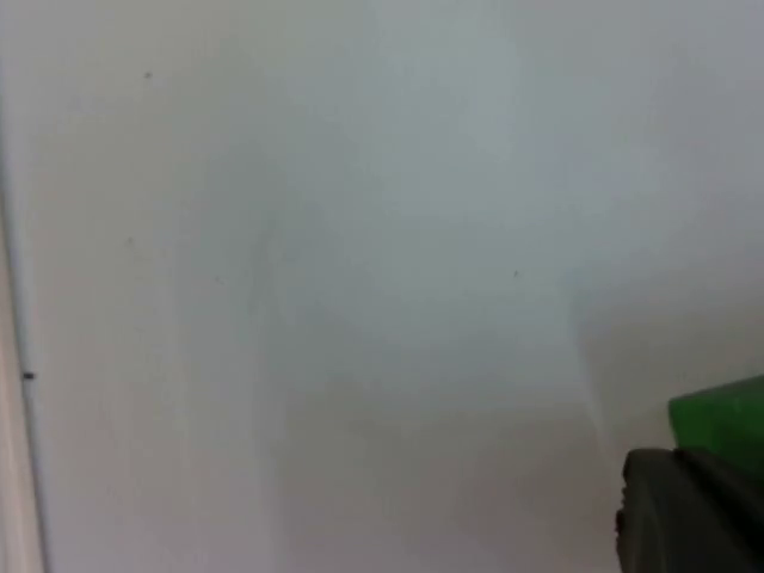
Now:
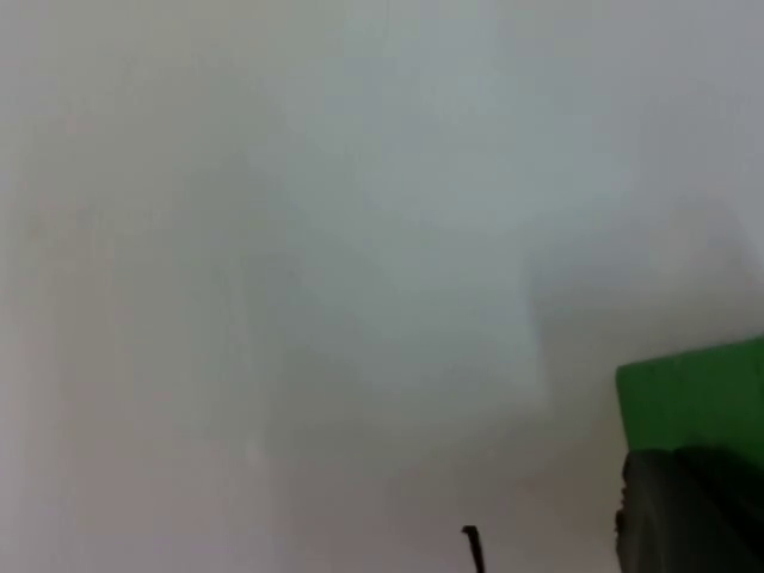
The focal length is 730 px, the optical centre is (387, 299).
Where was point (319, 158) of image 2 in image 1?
[542, 157]
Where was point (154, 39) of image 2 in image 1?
[383, 39]
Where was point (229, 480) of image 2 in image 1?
[467, 473]
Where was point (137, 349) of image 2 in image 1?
[378, 343]
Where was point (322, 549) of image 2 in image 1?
[557, 544]
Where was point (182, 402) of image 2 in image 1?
[420, 396]
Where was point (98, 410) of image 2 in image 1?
[344, 401]
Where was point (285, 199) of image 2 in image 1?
[511, 199]
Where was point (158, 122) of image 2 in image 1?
[389, 121]
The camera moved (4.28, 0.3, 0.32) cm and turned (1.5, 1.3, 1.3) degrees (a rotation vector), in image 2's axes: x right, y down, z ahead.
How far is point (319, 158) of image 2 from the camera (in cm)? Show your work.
In image 1: (542, 157)
Lens distortion: small
Without the rotation = (542, 157) rotated by (-1.5, -1.3, -1.3) degrees = (521, 174)
Parallax in x = 521 - 319 = 202 px
Pixels from centre = 521 - 387 = 134 px
Depth = (focal length · move right - pixels from centre · move ahead) / parallax = (730 · 4.28 - 134 · 0.32) / 202 = (3124.4 - 42.88) / 202 = 3081.52 / 202 = 15.3 cm
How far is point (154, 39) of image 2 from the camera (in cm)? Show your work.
In image 1: (383, 39)
Lens distortion: small
Without the rotation = (383, 39) rotated by (-1.5, -1.3, -1.3) degrees = (361, 61)
Parallax in x = 361 - 154 = 207 px
Pixels from centre = 361 - 387 = -26 px
Depth = (focal length · move right - pixels from centre · move ahead) / parallax = (730 · 4.28 - (-26) · 0.32) / 207 = (3124.4 - (-8.32)) / 207 = 3132.72 / 207 = 15.1 cm
